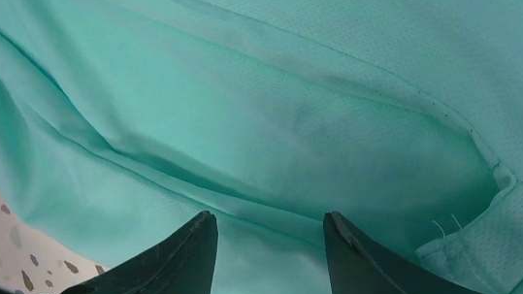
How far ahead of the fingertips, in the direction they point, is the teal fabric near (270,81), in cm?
3.9
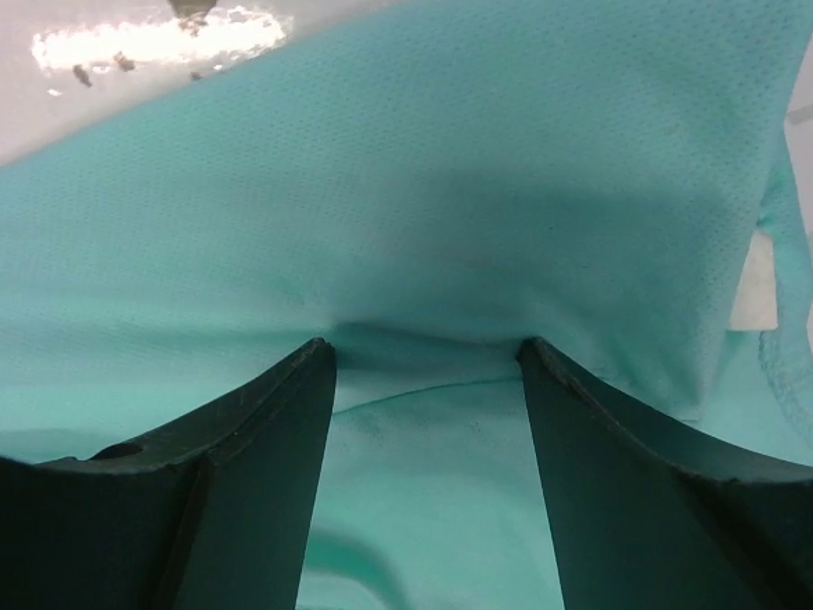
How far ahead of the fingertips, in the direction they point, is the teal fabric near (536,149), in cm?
2.5
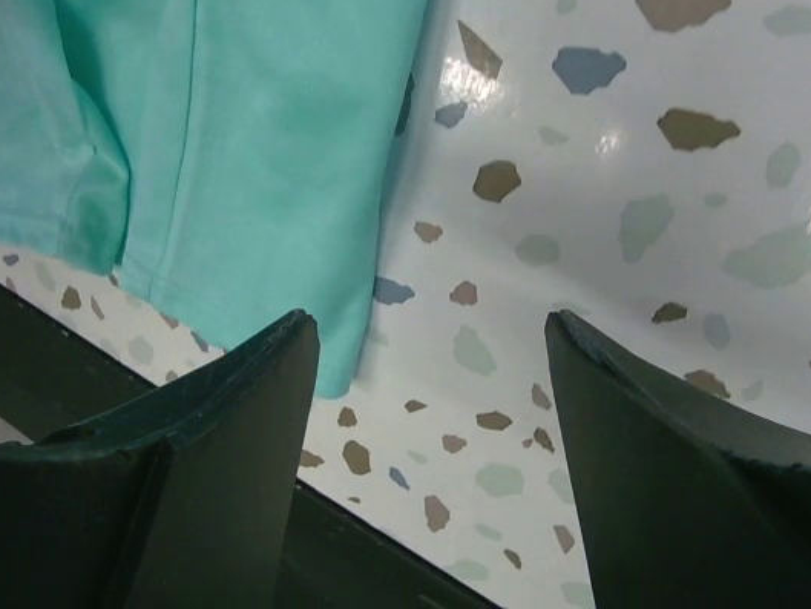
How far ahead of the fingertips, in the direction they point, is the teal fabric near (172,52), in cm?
10.8
